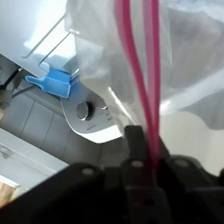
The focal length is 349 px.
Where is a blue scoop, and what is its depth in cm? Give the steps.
Position in the image: (54, 82)
Edge pixels: (45, 91), (53, 68)
Apparent span = √((53 − 45)² + (91 − 68)²) = 24 px
Real span ≈ 6.8 cm
Distance = focal length × real span ÷ apparent span = 349 × 6.8 ÷ 24 = 98.9 cm
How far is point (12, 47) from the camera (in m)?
0.929
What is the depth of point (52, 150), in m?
1.157
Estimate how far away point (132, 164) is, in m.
0.126
